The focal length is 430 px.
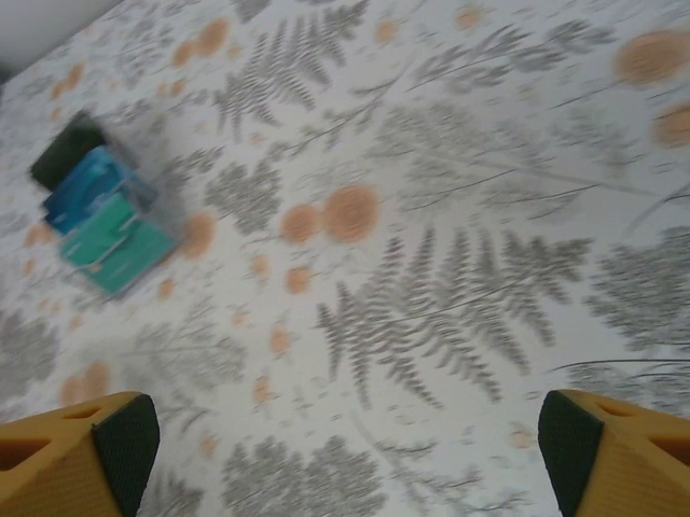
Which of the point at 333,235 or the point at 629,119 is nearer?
the point at 629,119

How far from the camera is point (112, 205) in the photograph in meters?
0.33

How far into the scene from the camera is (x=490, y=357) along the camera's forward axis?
21.5 centimetres

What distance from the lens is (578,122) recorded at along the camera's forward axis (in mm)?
215

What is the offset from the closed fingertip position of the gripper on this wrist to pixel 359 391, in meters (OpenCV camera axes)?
(0.007, 0.044, 0.154)

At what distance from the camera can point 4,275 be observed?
0.53 m

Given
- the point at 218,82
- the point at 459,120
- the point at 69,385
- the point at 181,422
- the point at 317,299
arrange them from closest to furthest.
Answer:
the point at 459,120 < the point at 317,299 < the point at 181,422 < the point at 218,82 < the point at 69,385

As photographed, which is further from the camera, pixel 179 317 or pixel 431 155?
pixel 179 317

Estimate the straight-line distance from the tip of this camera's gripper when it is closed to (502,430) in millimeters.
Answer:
143

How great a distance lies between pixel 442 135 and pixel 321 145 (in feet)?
0.29

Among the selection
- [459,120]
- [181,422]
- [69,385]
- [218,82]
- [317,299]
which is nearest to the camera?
[459,120]

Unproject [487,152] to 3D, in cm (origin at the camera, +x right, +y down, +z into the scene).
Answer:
(7.9, -5.9, 23.7)

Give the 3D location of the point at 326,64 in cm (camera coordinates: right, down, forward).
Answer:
(-1.5, -14.4, 31.5)

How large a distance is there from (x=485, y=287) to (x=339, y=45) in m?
0.21

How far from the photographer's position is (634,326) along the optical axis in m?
0.19

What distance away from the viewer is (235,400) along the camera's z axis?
0.29m

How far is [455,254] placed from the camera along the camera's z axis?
235 millimetres

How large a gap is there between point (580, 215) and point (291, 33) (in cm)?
26.3

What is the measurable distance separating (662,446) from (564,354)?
13.7 cm

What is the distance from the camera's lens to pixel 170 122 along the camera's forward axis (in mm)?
405

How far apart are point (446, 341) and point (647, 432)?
15.7 cm

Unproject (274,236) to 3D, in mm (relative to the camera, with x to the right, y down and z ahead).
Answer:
(-52, -15, 306)

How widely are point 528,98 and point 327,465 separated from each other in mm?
238

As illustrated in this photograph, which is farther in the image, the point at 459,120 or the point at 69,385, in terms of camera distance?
the point at 69,385

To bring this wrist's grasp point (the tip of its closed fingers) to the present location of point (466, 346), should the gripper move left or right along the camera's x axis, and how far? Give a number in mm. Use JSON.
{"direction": "right", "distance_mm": 62}

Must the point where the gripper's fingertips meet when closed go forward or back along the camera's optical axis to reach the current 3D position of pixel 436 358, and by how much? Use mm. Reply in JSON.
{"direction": "forward", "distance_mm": 135}

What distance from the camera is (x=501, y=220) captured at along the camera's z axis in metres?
0.23
